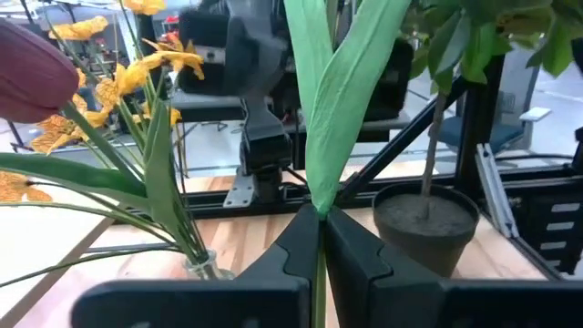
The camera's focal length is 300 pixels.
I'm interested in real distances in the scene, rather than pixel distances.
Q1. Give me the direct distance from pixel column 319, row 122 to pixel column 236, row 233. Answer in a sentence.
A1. The vector from pixel column 319, row 122 to pixel column 236, row 233 has a length of 17.1 inches.

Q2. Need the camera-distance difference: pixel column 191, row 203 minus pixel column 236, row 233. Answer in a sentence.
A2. Behind pixel column 236, row 233, at a greater camera distance, sits pixel column 191, row 203, by 3.0 inches.

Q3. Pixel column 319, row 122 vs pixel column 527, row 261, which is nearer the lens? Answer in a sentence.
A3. Of pixel column 319, row 122 and pixel column 527, row 261, the shallower in depth is pixel column 319, row 122.

